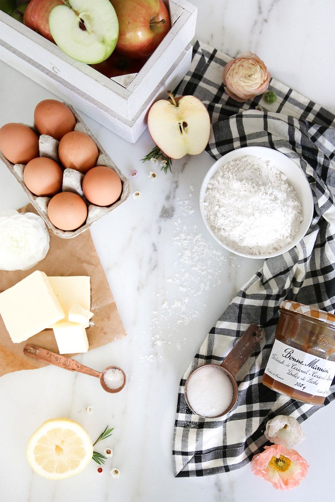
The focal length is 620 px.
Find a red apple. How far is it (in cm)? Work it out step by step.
Position in the image: (179, 125)
Endpoints: (153, 103), (204, 148)
Span in the image = sqrt((204 - 153)**2 + (148 - 103)**2) = 68 px
True span ~ 7.5 cm
Distance from the camera = focal length * true span / span in the image = 620 * 7.5 / 68 = 68.4 cm
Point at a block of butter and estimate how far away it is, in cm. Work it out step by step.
Position in the image: (72, 292)
Endpoints: (50, 283), (90, 298)
Span in the image = sqrt((90 - 50)**2 + (298 - 283)**2) = 43 px
True span ~ 4.9 cm
Distance from the camera = focal length * true span / span in the image = 620 * 4.9 / 43 = 70.7 cm
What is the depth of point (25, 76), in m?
0.742
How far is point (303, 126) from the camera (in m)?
0.715
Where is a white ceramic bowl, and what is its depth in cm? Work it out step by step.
Position in the image: (292, 179)
Endpoints: (214, 163), (312, 213)
Span in the image = sqrt((312 - 214)**2 + (213 - 163)**2) = 110 px
True span ~ 12.2 cm
Distance from the camera = focal length * true span / span in the image = 620 * 12.2 / 110 = 68.8 cm
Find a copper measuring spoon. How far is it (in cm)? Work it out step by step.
Position in the image: (70, 364)
Endpoints: (24, 348), (124, 384)
Span in the image = sqrt((124 - 24)**2 + (384 - 348)**2) = 106 px
True span ~ 12.1 cm
Distance from the camera = focal length * true span / span in the image = 620 * 12.1 / 106 = 70.8 cm
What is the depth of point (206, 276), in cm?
71.8
